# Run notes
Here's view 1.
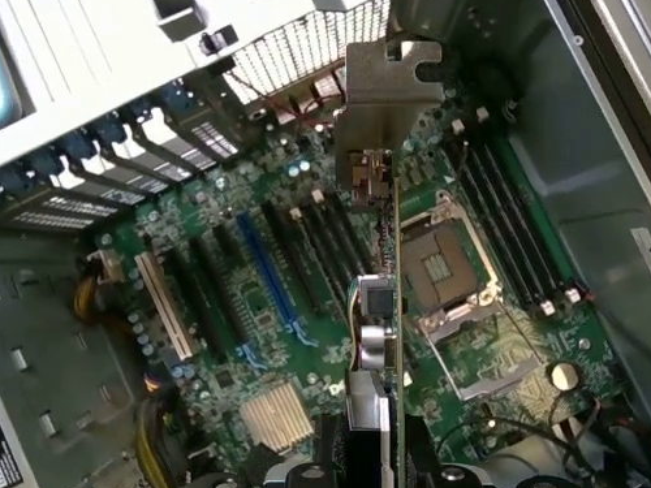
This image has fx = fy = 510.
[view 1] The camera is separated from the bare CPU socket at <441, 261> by 38.6 cm.
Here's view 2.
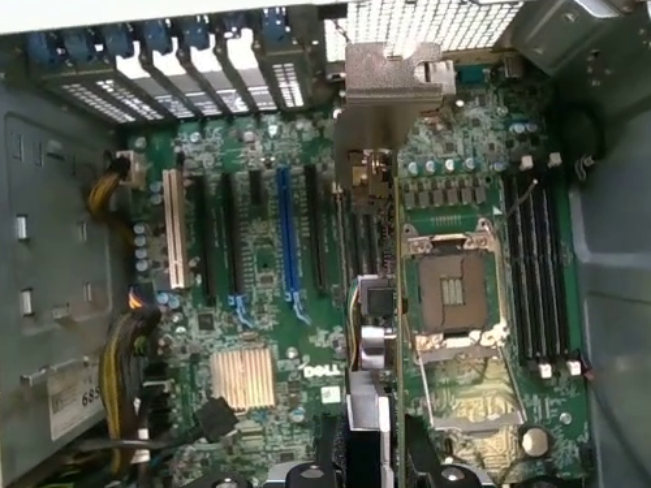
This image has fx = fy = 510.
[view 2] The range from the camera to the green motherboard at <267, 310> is 37.8 cm.
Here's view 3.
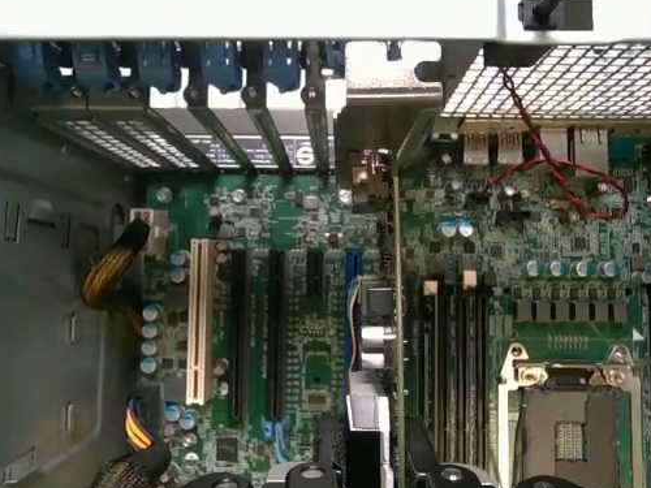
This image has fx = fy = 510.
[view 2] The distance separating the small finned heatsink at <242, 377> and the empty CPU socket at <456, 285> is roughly 17.0 cm.
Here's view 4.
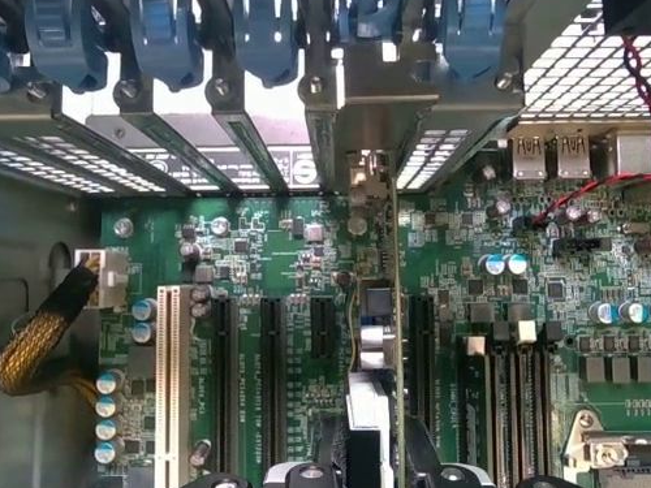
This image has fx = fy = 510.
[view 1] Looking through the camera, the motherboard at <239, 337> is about 39.2 cm away.
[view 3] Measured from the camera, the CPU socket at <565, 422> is 27.0 cm away.
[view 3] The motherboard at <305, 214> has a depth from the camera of 28.4 cm.
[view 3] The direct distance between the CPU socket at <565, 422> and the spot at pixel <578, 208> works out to 11.5 cm.
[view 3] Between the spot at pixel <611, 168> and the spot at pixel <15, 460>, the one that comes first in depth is the spot at pixel <15, 460>.
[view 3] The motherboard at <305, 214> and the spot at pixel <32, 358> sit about 14.8 cm from each other.
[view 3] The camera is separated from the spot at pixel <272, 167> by 27.8 cm.
